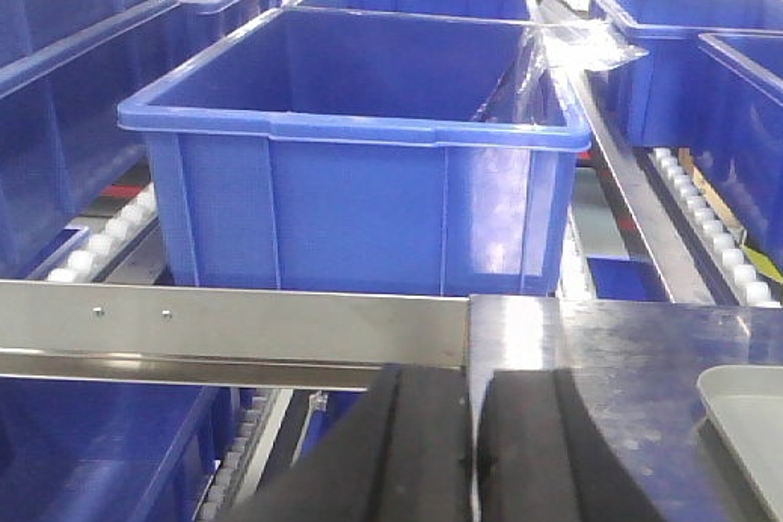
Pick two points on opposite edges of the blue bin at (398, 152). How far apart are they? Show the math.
Physical span ≈ 31.9 cm
Edge pixels: (148, 142), (573, 160)
Span in pixels = √((573 - 148)² + (160 - 142)²) = 425 px
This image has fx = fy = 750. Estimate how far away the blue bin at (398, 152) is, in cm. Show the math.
Distance from the camera = focal length · physical span / span in pixels = 750 · 31.9 / 425 = 56.3 cm
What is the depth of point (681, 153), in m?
1.056
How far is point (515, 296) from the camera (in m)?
0.585
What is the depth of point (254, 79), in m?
0.839
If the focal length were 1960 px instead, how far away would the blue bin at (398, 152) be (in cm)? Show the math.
Distance from the camera = focal length · physical span / span in pixels = 1960 · 31.9 / 425 = 147.1 cm
